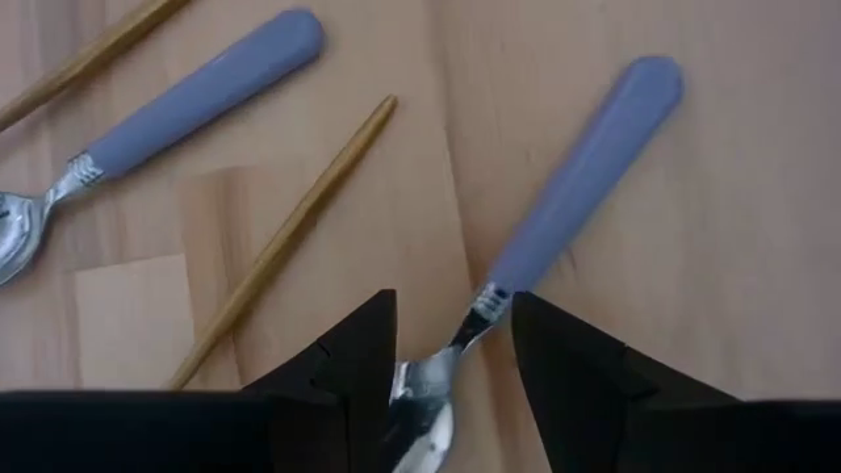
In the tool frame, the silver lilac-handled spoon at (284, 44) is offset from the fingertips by 6 cm to the left, 7 cm up and 6 cm forward.
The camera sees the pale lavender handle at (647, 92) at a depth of 13 cm.
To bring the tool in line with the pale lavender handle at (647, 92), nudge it right.
